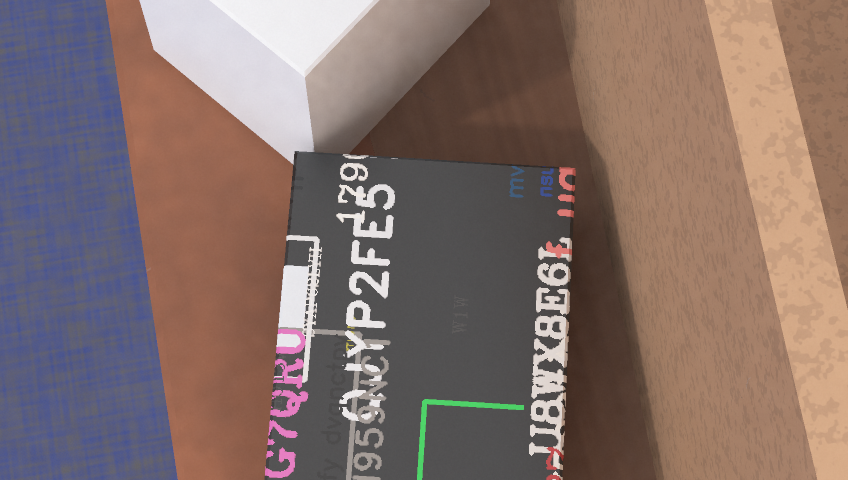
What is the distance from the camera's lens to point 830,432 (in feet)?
1.11

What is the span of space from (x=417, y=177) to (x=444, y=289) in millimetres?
29

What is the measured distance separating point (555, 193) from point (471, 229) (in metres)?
0.02

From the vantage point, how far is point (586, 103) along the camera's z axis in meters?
0.53

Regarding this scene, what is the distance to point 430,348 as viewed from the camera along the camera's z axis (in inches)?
19.22

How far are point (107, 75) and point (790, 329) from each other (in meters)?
1.01

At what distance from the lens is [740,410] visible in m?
0.39

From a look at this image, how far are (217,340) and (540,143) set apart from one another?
0.324 feet

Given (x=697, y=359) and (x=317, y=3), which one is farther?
(x=317, y=3)

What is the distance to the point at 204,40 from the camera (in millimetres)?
504

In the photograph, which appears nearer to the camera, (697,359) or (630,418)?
(697,359)

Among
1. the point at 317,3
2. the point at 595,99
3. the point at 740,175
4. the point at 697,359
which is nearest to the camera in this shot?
the point at 740,175

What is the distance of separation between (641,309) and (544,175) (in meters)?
0.04

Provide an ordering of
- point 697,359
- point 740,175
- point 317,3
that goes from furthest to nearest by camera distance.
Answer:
point 317,3 > point 697,359 > point 740,175

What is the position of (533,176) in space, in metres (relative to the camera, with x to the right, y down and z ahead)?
(0.027, -0.016, 0.503)

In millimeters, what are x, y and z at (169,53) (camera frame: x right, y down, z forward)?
(-67, -49, 538)

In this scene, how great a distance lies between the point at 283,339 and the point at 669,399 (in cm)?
9.2

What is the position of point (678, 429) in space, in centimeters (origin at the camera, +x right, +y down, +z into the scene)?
(5.8, 4.3, 46.5)

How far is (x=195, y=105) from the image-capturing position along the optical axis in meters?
0.54

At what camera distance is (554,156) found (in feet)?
1.76

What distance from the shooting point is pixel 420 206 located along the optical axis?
50.0cm

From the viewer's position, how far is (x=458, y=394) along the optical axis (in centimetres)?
48.5

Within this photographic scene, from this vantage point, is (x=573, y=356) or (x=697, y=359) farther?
(x=573, y=356)
